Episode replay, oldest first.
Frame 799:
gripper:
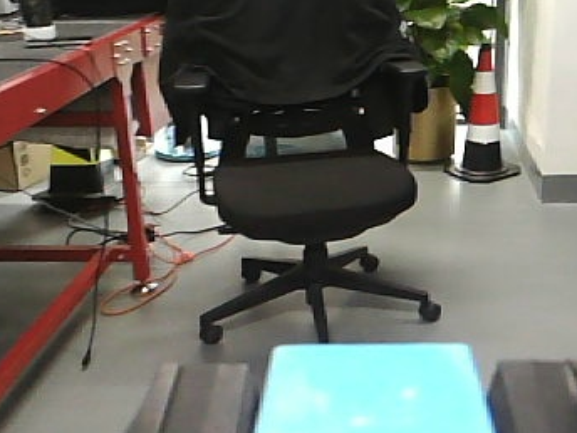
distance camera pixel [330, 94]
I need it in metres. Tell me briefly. Pixel [330, 94] lies at roughly 2.19 m from the camera.
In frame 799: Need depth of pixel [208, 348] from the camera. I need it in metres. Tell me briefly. Pixel [208, 348] appears at a camera distance of 2.16 m.
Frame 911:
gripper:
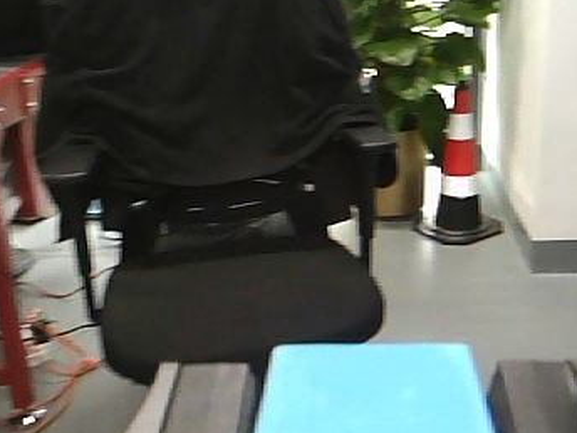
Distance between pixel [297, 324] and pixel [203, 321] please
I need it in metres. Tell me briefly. A straight line from pixel [297, 324] to pixel [203, 321] would be 0.17 m long.
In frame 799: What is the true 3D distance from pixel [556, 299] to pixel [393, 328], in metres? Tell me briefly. distance from pixel [556, 299] to pixel [393, 328] is roughly 0.47 m
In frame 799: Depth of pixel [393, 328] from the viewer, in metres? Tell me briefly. Pixel [393, 328] lies at roughly 2.19 m from the camera.
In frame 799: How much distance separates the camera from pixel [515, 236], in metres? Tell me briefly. Pixel [515, 236] appears at a camera distance of 2.65 m.
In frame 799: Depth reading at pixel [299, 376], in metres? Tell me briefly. Pixel [299, 376] has a depth from the camera of 0.10 m.
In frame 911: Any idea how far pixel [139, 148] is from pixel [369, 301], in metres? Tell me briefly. The direct distance between pixel [139, 148] and pixel [369, 301] works out to 0.56 m.
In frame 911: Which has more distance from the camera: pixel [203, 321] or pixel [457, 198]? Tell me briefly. Of the two, pixel [457, 198] and pixel [203, 321], the farther is pixel [457, 198].
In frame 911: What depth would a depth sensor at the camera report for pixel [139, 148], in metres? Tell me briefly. In camera coordinates, pixel [139, 148] has a depth of 1.69 m.
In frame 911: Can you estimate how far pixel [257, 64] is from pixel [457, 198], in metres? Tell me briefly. The vector from pixel [457, 198] to pixel [257, 64] has a length of 1.16 m.
